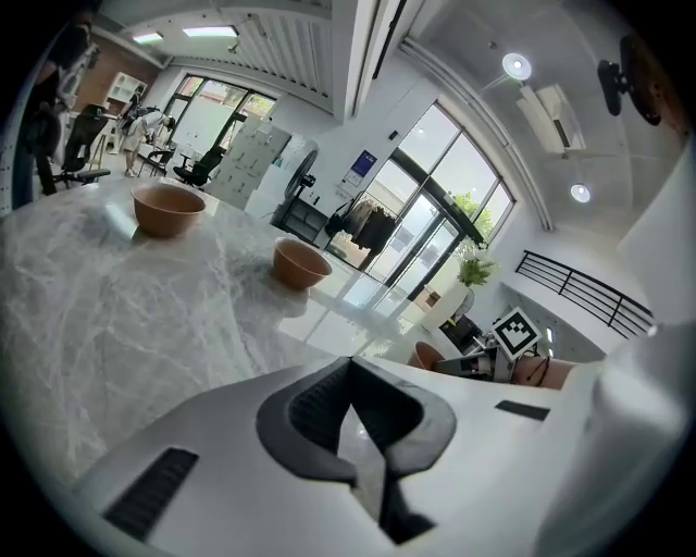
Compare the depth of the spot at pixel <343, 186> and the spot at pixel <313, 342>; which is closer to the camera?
The spot at pixel <313, 342>

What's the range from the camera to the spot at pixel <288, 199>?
2.43 meters

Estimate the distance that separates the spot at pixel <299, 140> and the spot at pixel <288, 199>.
1.05 meters

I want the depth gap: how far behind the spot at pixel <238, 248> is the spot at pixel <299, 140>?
1.94 meters

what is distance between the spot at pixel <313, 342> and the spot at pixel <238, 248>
0.22 meters

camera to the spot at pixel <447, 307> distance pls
0.55 meters

